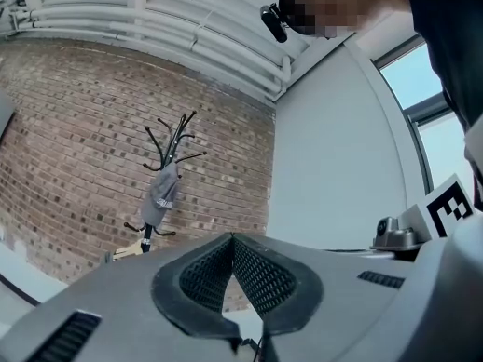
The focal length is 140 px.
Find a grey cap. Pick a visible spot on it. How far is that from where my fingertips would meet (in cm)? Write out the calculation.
Where the fingertips would meet: at (239, 229), depth ~ 11.0 cm
Grey cap: at (159, 200), depth ~ 54.1 cm
Forward = object depth - fingertip depth = 54.1 - 11.0 = 43.1 cm
Right of the fingertips ~ -30.0 cm
Down from the fingertips ~ 9.6 cm
Total distance = sqrt(forward**2 + right**2 + down**2) = sqrt(43.1**2 + (-30.0)**2 + 9.6**2) = 53.4 cm
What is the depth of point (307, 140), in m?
1.170
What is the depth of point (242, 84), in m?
1.540
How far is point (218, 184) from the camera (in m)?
1.139
